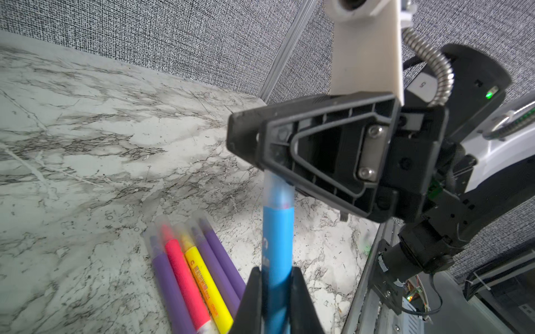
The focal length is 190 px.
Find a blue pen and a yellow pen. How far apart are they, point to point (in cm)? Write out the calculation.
Blue pen: pixel (277, 226), depth ≈ 8.2 cm
Yellow pen: pixel (214, 301), depth ≈ 20.0 cm
Gap across the image ≈ 12.6 cm
Depth gap = 20.0 - 8.2 = 11.8 cm
Distance = sqrt(gap across the image^2 + depth gap^2) = sqrt(12.6^2 + 11.8^2) = 17.3 cm
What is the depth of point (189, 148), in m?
0.37
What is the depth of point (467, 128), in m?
0.15
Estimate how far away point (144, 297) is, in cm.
18.1
